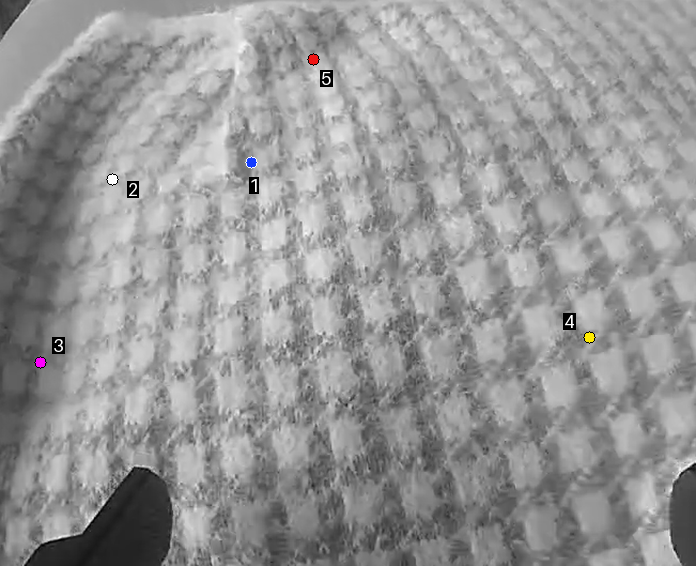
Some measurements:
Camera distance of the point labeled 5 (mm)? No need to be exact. ~210 mm
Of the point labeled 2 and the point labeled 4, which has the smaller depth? The point labeled 4
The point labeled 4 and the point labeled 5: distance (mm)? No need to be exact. ~132 mm
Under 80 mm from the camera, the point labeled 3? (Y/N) N
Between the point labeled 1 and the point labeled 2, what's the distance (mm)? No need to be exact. ~50 mm
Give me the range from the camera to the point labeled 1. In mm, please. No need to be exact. ~177 mm
